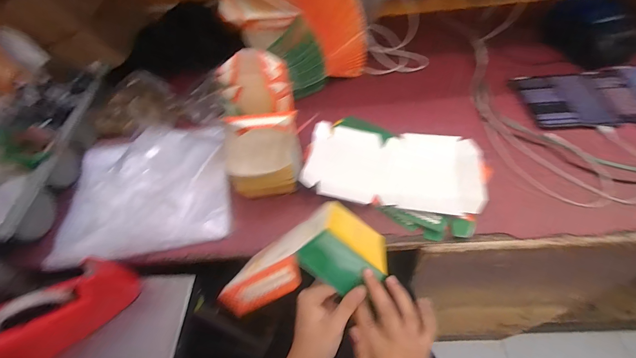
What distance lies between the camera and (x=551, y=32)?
3.068 feet

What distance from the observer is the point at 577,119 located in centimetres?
61.2

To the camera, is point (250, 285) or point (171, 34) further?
point (171, 34)

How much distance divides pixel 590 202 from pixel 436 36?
54.3 cm

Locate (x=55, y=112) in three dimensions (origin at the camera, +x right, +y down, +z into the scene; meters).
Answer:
(-0.554, -0.140, 0.634)

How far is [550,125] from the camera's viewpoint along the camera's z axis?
62.5 cm

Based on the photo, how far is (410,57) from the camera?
814 mm

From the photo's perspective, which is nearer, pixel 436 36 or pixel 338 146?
pixel 338 146

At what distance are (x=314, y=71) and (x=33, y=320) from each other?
67.7 centimetres

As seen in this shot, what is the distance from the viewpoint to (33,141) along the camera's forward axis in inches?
24.72

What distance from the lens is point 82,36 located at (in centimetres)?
78.4

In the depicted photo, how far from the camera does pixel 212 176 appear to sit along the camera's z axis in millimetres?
603

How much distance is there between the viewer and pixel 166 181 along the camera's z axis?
0.603 metres

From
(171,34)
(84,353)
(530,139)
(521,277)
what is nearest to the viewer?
(84,353)

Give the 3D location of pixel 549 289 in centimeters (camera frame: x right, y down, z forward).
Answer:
(53.8, 25.8, 69.8)

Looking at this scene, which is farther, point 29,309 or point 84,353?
point 84,353

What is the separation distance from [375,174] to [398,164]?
0.172 feet

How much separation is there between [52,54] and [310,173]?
0.703 metres

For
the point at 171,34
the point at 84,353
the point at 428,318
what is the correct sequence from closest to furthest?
the point at 428,318, the point at 84,353, the point at 171,34

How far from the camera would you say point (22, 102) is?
63.2 centimetres

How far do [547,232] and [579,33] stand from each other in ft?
2.724

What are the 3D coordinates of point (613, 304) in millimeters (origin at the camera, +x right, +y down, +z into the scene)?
(861, 366, 875)

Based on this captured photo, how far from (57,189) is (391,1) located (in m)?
0.912
